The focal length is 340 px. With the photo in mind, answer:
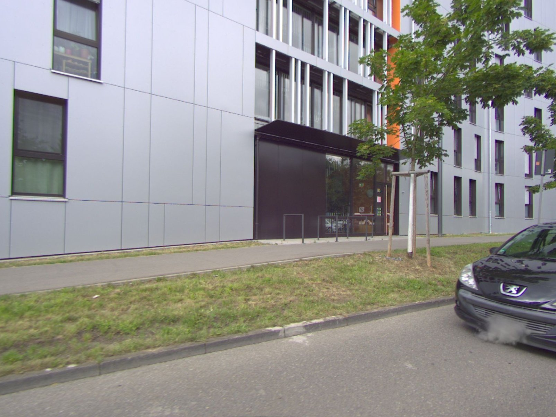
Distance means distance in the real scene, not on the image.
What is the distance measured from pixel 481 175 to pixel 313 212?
15830 mm

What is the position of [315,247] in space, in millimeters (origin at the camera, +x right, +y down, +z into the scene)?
(941, 969, 8786)

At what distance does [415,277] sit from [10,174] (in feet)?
28.7

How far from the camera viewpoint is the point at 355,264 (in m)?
7.13

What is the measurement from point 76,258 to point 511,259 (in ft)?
26.3

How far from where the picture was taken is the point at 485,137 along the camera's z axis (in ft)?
76.6

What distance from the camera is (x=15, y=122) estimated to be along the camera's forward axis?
7.37 metres

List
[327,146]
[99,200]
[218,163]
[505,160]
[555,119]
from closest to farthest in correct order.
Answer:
[99,200]
[218,163]
[327,146]
[555,119]
[505,160]

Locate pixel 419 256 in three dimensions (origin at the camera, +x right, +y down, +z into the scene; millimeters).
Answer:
(3349, 1095, 8227)

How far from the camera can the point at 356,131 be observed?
8213 mm

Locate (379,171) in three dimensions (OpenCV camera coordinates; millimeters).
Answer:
(5125, -1800, 17582)

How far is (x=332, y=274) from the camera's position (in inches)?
254

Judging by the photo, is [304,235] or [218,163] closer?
[218,163]

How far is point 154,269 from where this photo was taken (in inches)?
237

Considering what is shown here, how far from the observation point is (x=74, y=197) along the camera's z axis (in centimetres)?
779

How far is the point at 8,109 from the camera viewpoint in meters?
7.03

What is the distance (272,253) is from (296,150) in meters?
5.65

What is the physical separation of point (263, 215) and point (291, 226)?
1321 mm

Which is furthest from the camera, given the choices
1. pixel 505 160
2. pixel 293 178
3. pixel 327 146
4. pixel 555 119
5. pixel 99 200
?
pixel 505 160

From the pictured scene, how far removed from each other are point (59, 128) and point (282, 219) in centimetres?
664

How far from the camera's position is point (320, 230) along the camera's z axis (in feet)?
44.1

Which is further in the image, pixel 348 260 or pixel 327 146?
pixel 327 146
